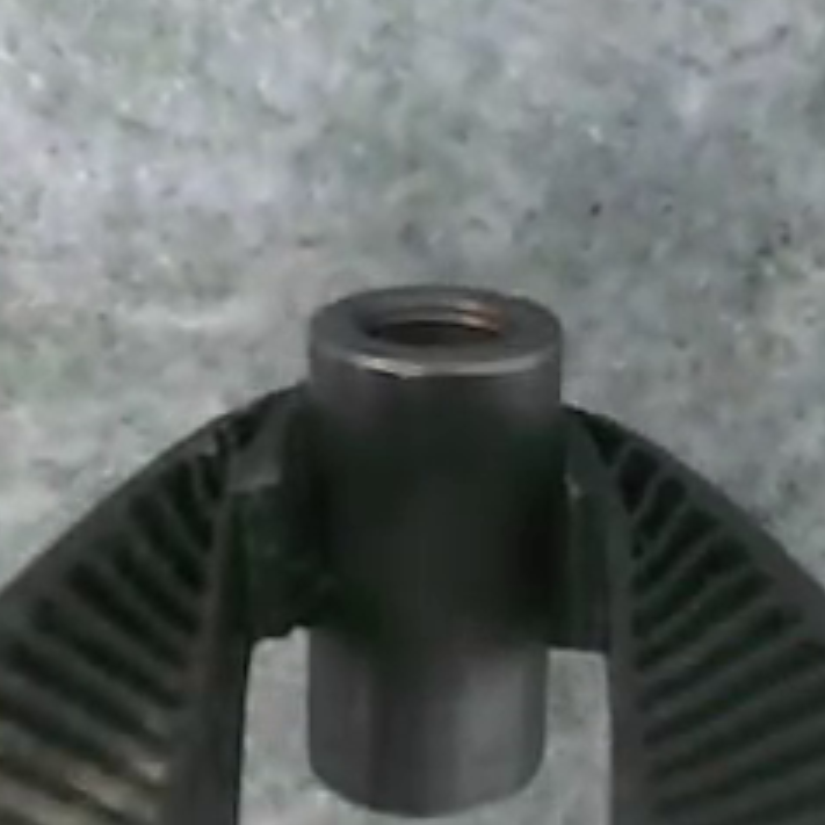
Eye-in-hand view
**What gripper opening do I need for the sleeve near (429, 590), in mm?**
19 millimetres

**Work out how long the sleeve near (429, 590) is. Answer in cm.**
4.0 centimetres

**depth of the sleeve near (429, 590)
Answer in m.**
0.115 metres

